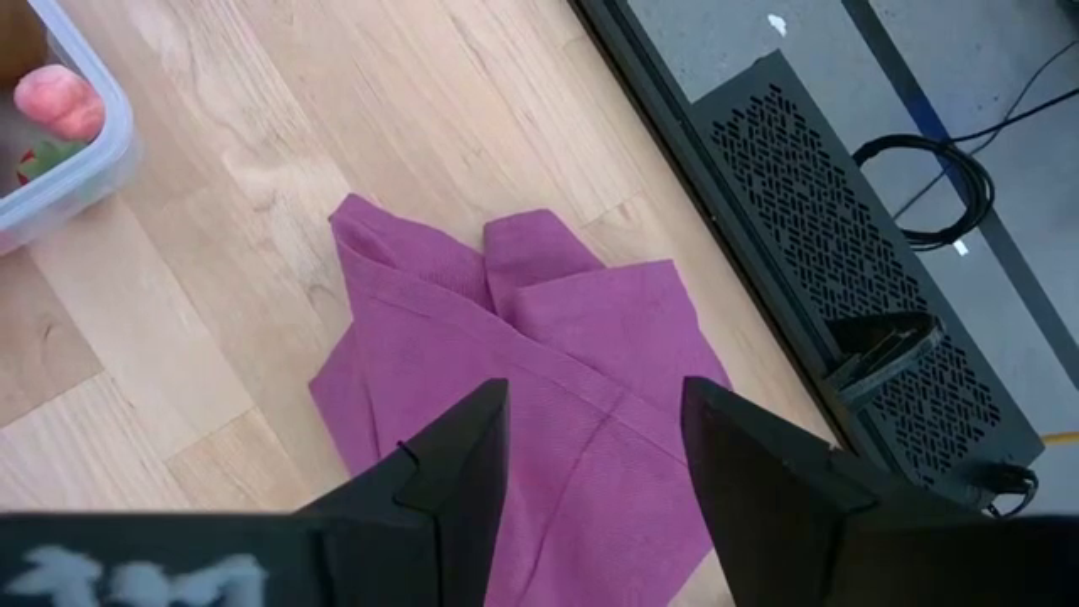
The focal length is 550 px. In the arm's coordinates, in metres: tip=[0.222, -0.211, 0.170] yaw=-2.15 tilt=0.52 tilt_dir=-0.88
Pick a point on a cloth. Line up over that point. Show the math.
Cloth: pixel (540, 363)
Going straight down, the gripper lands at: (504, 389)
Error right in the picture: about 0.013 m
Error up in the picture: about 0.012 m
Picture right, in the arm's axes = (cos(yaw), sin(yaw)) = (cos(-2.15), sin(-2.15)) = (-0.547, -0.837)
Picture up, in the arm's axes = (-sin(yaw), cos(yaw)) = (0.837, -0.547)
Move = error right * picture right + error up * picture up = 0.013 * (-0.547, -0.837) + 0.012 * (0.837, -0.547) = (0.003, -0.017) m
New position = tip + move = (0.222, -0.211) + (0.003, -0.017) = (0.225, -0.228) m
Length of the move = sqrt(0.003^2 + (-0.017)^2) = 0.017 m
Lined up before moving (within 0.02 m)? 0.017 < 0.02, so yes
